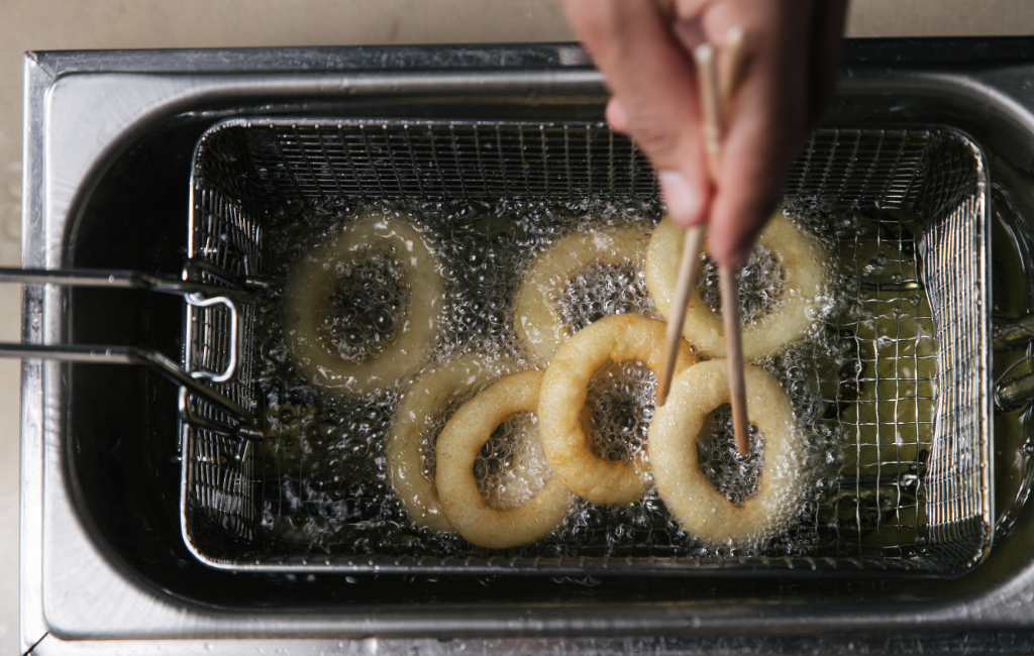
Which is farther away in this picture, the wooden chopsticks or the frying dough ring at (576, 393)?
A. the wooden chopsticks B. the frying dough ring
B. the frying dough ring
Find out if the surface at (987, 60) is farther than 70 centimeters from the camera
A. No B. Yes
A. No
Estimate the camera's range to the wire mesh basket at (832, 181).
A. 341.1 centimeters B. 171.2 centimeters C. 43.2 centimeters D. 86.0 centimeters
C. 43.2 centimeters
How far into the scene is the surface at (756, 4), counting from the camera?
A. 14.0 centimeters B. 24.0 centimeters
B. 24.0 centimeters
